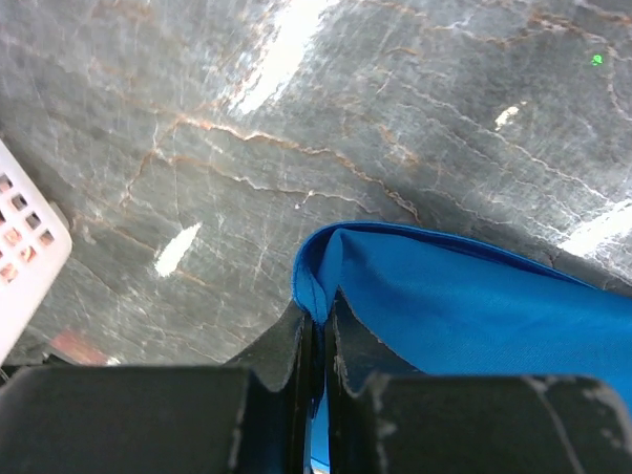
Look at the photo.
Q1. Give the depth of pixel [100, 59] relative to the camera. [metres]
A1. 0.163 metres

Q2. For this image, determine the depth of pixel [293, 363]. [metres]
A2. 0.080 metres

Q3. Length of the straight line joining pixel [207, 343] and pixel [444, 124] in metres?
A3. 0.195 metres

Q4. Which one is more in the foreground, pixel [321, 158] or pixel [286, 246]?
A4. pixel [321, 158]

Q5. Which of these is closer to the viewer: pixel [444, 124] or pixel [207, 343]?
A5. pixel [444, 124]

Q6. How far is pixel [100, 59] located from pixel [293, 363] in metres?
A6. 0.149 metres

